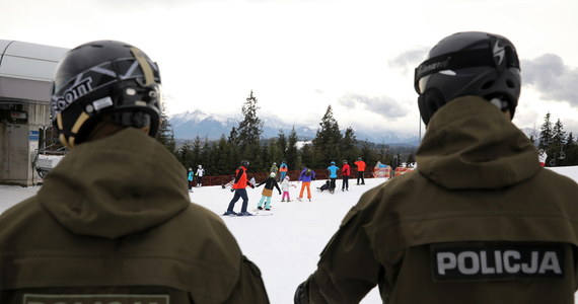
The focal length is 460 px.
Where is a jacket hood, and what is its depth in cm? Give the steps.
Location: (115, 186)
Edges: (38, 197), (184, 176)
Size in the image = √((184 - 38)² + (197 - 176)²) = 148 px
True size ≈ 32.7 cm
Distance from the camera = focal length · true size / size in the image = 460 · 32.7 / 148 = 101.6 cm
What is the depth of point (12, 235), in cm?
101.3
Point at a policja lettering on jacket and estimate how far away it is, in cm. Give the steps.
Location: (496, 261)
Edges: (432, 262), (563, 261)
Size in the image = √((563 - 432)² + (262 - 261)²) = 131 px
True size ≈ 30.1 cm
Distance from the camera = focal length · true size / size in the image = 460 · 30.1 / 131 = 105.7 cm
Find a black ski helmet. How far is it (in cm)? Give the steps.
Location: (104, 90)
Edges: (51, 103), (159, 76)
Size in the image = √((159 - 51)² + (103 - 76)²) = 111 px
True size ≈ 26.8 cm
Distance from the camera = focal length · true size / size in the image = 460 · 26.8 / 111 = 111.1 cm
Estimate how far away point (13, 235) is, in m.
1.01
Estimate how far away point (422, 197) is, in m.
1.06
